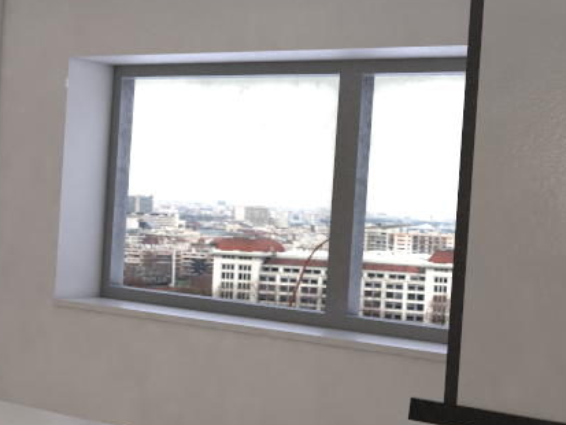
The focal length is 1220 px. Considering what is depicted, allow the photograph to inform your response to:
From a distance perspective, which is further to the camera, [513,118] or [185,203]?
[185,203]

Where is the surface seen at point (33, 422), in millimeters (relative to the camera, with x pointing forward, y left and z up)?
(4021, 827, -698)

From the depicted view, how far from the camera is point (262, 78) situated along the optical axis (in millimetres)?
6825

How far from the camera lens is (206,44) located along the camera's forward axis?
652 cm

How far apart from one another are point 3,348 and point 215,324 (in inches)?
67.0

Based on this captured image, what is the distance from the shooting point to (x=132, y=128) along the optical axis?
7.41 m

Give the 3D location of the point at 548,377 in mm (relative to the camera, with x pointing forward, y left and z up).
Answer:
(4614, -1013, -629)

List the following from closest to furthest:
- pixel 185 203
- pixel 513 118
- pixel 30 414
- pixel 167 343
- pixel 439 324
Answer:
pixel 30 414 < pixel 513 118 < pixel 439 324 < pixel 167 343 < pixel 185 203

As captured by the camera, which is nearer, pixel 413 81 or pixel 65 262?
pixel 413 81

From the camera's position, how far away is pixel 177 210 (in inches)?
282

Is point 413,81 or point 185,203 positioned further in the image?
point 185,203

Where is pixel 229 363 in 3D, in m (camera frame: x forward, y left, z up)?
(6.35, 0.28, -0.79)

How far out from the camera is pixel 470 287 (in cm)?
482

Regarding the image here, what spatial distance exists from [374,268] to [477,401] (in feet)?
5.40

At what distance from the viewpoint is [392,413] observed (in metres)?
5.76

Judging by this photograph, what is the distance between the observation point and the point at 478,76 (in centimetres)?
484

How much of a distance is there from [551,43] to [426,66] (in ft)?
4.97

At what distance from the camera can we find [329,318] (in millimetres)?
6440

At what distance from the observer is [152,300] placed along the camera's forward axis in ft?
23.6

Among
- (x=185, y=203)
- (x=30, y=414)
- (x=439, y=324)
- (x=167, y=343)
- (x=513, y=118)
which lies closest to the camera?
(x=30, y=414)

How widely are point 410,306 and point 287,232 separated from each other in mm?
875

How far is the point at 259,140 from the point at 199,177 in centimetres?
48

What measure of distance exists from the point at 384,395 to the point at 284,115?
5.77 ft
